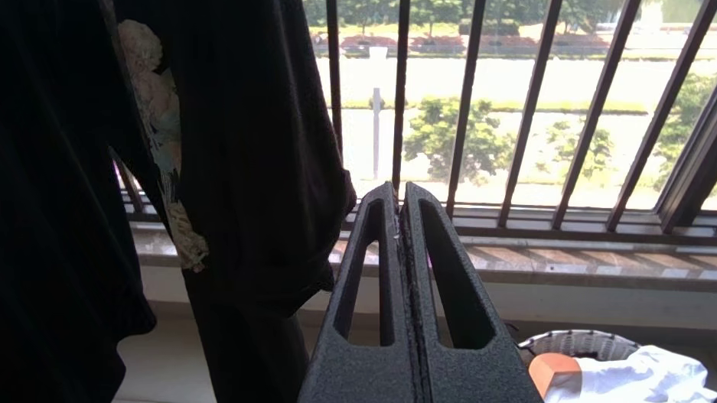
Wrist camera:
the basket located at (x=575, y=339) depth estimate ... 35.9 in
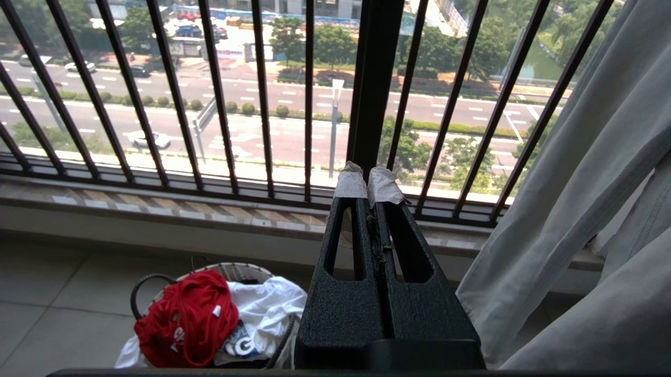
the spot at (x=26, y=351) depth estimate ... 44.9 in
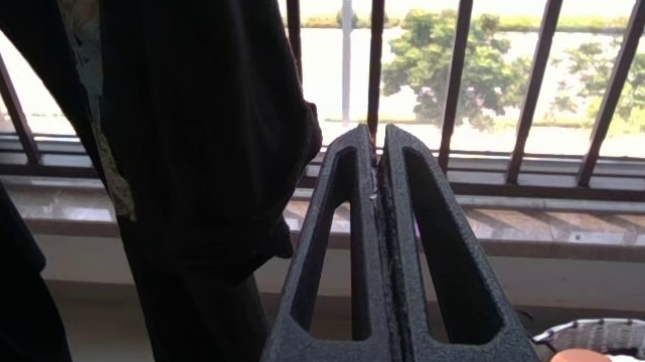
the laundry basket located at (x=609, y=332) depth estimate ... 36.5 in
